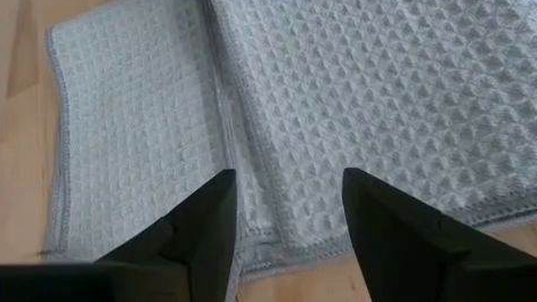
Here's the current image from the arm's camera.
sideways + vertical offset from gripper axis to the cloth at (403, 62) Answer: right: 2.2 inches / up: 0.8 inches
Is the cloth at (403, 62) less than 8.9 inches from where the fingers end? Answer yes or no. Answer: yes
